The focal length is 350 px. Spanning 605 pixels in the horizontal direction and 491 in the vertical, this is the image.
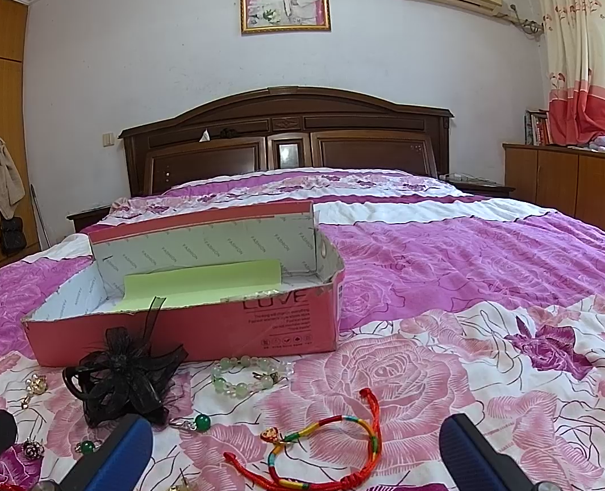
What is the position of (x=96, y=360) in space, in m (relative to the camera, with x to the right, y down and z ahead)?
(-0.133, 0.068, 0.187)

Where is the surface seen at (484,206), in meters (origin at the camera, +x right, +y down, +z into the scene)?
(0.541, -0.140, 0.944)

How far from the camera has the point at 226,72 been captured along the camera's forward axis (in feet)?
6.346

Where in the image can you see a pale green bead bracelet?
[251,378]

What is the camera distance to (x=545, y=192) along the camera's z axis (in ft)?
5.585

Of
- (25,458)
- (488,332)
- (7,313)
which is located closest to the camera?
(25,458)

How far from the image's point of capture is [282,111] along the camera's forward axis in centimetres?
199.0

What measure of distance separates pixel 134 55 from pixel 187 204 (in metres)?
1.364

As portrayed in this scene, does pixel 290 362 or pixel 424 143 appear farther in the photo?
pixel 424 143

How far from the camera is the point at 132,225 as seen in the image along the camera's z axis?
364mm

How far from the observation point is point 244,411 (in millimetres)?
183

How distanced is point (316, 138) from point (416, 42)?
0.986 meters

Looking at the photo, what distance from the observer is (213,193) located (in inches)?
60.45

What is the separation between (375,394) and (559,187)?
2024 mm

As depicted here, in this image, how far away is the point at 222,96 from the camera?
196.9cm

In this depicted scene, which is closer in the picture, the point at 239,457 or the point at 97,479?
the point at 97,479

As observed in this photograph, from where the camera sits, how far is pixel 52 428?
0.528 ft

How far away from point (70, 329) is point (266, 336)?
157mm
